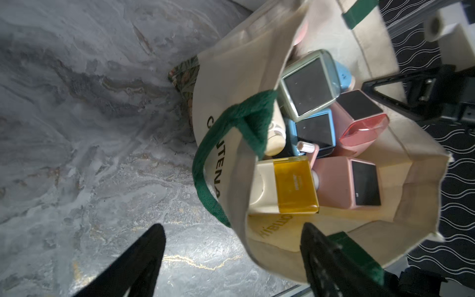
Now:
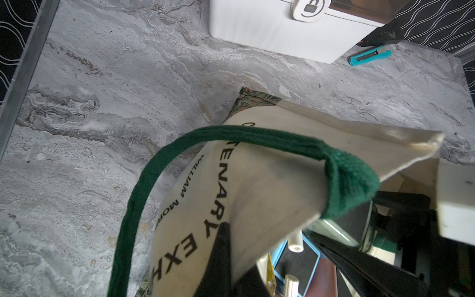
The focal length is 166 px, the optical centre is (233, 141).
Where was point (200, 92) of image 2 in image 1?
[138, 18]
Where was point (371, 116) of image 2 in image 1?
hidden
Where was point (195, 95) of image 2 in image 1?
[131, 20]
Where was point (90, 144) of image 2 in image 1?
out of view
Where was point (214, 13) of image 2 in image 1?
out of view
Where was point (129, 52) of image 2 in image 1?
out of view
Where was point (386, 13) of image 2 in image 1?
out of view
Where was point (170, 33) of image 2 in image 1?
out of view
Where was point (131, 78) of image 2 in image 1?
out of view
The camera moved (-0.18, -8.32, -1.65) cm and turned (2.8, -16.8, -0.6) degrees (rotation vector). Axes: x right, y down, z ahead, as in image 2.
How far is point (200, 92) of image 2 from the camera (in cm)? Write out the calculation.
In image 1: (138, 18)
Lens distortion: small, but non-square pixels can throw off triangulation
Depth by eye ≈ 32.7 cm
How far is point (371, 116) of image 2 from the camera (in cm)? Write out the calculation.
In image 1: hidden, so can't triangulate
Depth by eye ≈ 41.5 cm
